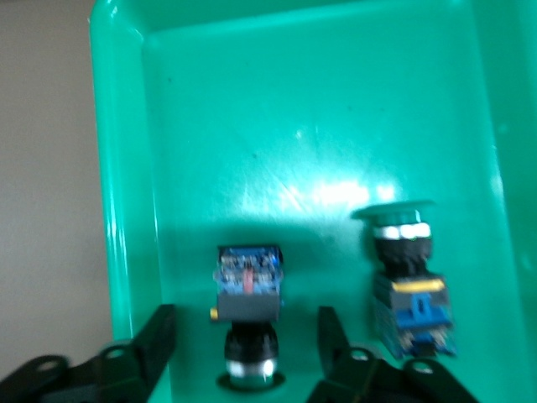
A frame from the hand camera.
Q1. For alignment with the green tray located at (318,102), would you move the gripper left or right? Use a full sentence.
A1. The side of the gripper that the green tray located at (318,102) is on is the right.

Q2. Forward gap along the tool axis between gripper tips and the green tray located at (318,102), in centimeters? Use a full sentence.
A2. In the gripper's forward direction, the gap from the tips to the green tray located at (318,102) measures 5.5 cm.

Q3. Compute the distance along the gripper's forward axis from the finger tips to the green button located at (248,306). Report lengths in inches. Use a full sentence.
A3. Counting only the direction the gripper points, the green button located at (248,306) is ahead of the jaw tips by 0.4 in.

